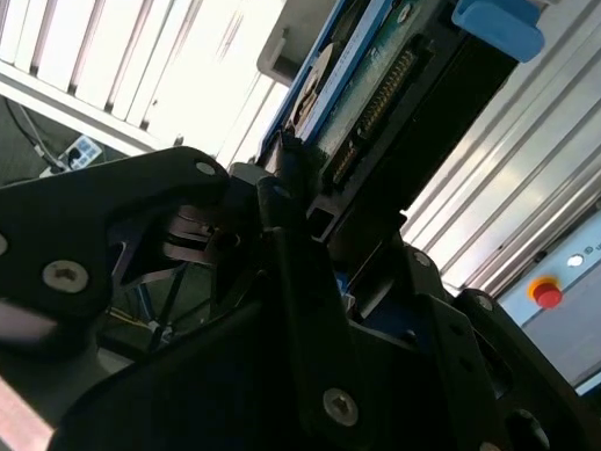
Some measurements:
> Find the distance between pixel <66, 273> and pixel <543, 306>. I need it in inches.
22.5 in
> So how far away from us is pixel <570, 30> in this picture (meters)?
0.431 m
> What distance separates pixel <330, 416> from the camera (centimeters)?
6.3 cm
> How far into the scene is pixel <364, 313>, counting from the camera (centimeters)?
12.6 cm
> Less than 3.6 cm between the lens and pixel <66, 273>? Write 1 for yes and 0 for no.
0
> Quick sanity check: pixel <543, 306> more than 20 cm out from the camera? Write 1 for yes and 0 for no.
1
